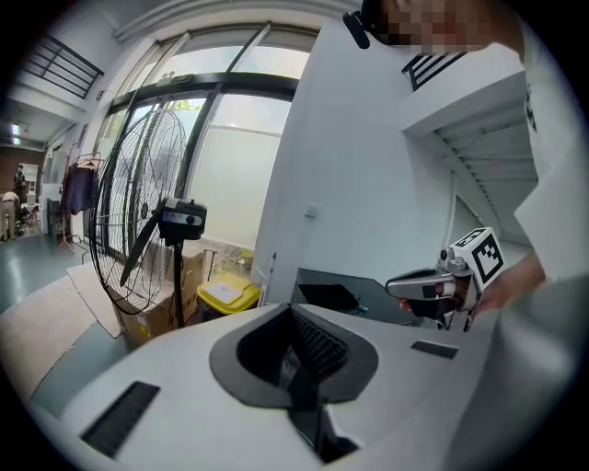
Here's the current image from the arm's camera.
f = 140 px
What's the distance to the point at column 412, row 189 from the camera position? It's 1132 mm away.
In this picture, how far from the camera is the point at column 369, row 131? That's 994 mm.
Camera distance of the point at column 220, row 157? 1200 mm.
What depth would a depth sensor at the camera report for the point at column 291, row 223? It's 1063 mm away.
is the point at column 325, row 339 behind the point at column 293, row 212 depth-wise no
